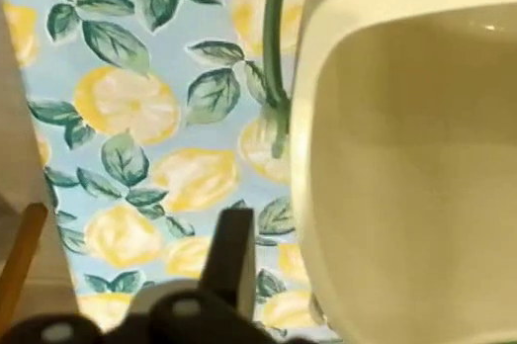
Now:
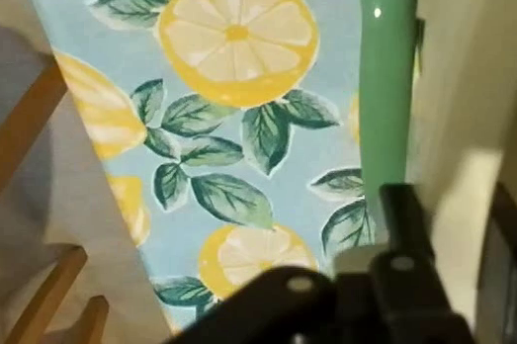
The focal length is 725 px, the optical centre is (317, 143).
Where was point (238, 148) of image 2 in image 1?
[131, 5]
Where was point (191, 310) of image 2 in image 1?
[60, 129]
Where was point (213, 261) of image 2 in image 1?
[88, 92]
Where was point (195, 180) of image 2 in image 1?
[86, 23]
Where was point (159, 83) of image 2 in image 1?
out of view
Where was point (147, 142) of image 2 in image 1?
out of view
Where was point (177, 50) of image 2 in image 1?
out of view
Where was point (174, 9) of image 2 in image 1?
out of view
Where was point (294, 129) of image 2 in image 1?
out of view
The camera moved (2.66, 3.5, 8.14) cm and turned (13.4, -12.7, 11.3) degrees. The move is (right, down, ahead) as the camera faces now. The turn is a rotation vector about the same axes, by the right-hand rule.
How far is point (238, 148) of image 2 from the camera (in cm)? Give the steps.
Same point in image 1: (131, 5)
Lens distortion: small
With the camera's turn undone = (131, 5) rotated by (-13.4, 12.7, -11.3) degrees = (291, 199)
Disparity in x = 291 - 238 = 53 px
Pixels from centre = 291 - 317 = -26 px
Depth = (focal length * move right - pixels from centre * move ahead) / disparity = (725 * 2.66 - (-26) * 8.14) / 53 = (1928.5 - (-211.64)) / 53 = 2140.14 / 53 = 40.4 cm
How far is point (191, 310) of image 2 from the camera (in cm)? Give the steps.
Same point in image 1: (60, 129)
Lens distortion: small
With the camera's turn undone = (60, 129) rotated by (-13.4, 12.7, -11.3) degrees = (244, 331)
Disparity in x = 244 - 191 = 53 px
Pixels from centre = 244 - 317 = -73 px
Depth = (focal length * move right - pixels from centre * move ahead) / disparity = (725 * 2.66 - (-73) * 8.14) / 53 = (1928.5 - (-594.22)) / 53 = 2522.72 / 53 = 47.6 cm
